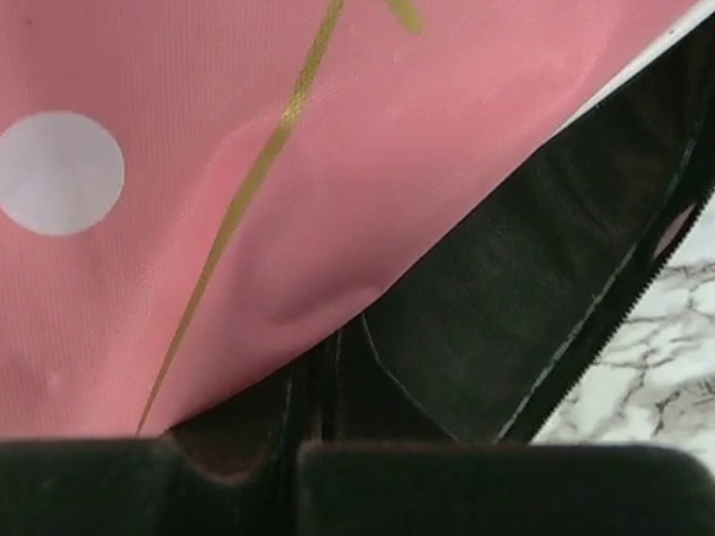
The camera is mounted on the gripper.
Check if the spot at (30, 126) is closer to camera than the spot at (675, 416).
(A) Yes
(B) No
=> (A)
Measure how far the spot at (30, 126) and the spot at (466, 7) are from each other.
(A) 0.366 m
(B) 0.100 m
(C) 0.192 m
=> (B)
Please report the distance between the lens and the spot at (627, 55).
(A) 0.139 m
(B) 0.236 m
=> (A)
depth from camera for the spot at (195, 154)
(A) 0.154 m
(B) 0.108 m
(C) 0.219 m
=> (A)
From the viewpoint of this shot, is the spot at (599, 20) under 0.08 m away?
(A) No
(B) Yes
=> (A)
is the spot at (466, 7) further away than 0.06 m from cam
(A) No
(B) Yes
=> (B)
How far away does the spot at (701, 218) sit from the point where this was shot?
(A) 0.082 m
(B) 0.177 m
=> (B)
What distance is there between the spot at (701, 218) and the spot at (627, 55)?
(A) 0.040 m
(B) 0.059 m
=> (B)
